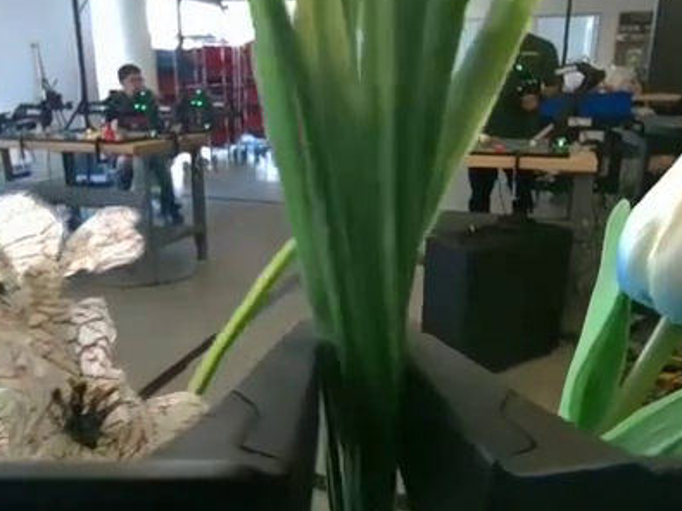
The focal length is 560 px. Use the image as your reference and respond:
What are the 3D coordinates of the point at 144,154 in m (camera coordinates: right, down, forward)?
(-1.135, -0.581, 3.154)

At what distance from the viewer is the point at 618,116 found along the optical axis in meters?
2.82

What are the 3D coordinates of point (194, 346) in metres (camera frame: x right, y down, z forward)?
(-0.696, 0.427, 2.612)

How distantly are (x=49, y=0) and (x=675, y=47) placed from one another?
167.62 inches

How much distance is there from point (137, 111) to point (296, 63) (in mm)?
3666

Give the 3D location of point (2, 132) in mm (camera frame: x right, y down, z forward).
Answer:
(-2299, -838, 3648)

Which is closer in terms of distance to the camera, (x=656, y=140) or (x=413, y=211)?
(x=413, y=211)

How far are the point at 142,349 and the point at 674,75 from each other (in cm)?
270.3

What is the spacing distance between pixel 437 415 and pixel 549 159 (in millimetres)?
2543

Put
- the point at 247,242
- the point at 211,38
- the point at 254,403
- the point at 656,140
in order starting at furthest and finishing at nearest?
the point at 211,38
the point at 247,242
the point at 656,140
the point at 254,403

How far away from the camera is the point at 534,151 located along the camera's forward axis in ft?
8.48

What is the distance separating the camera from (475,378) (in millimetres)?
79

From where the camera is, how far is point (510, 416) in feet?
0.23

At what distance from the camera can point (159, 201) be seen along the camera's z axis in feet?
11.58

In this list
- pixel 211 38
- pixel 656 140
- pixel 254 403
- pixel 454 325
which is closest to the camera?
pixel 254 403

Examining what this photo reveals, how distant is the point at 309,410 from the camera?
2.89 inches

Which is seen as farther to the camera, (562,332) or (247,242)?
(247,242)

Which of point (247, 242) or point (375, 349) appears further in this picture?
point (247, 242)

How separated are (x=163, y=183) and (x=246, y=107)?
1719mm

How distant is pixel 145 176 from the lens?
126.54 inches

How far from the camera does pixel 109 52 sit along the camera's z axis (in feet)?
14.02

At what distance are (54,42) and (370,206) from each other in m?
5.08

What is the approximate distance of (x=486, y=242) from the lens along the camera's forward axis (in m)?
2.19
